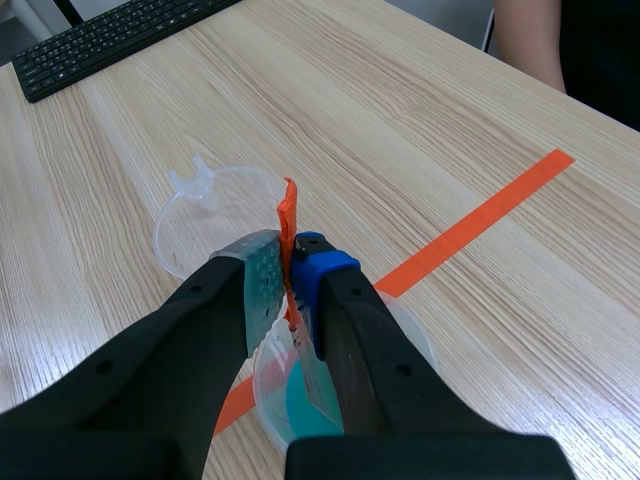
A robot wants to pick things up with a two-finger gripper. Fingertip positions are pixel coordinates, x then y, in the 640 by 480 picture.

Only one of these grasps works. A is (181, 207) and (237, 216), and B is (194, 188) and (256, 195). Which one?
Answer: A

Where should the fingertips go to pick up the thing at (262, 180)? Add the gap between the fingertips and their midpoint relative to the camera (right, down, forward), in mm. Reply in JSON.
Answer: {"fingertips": [[219, 170], [252, 198]], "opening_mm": 57, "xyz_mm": [-89, -53, 386]}

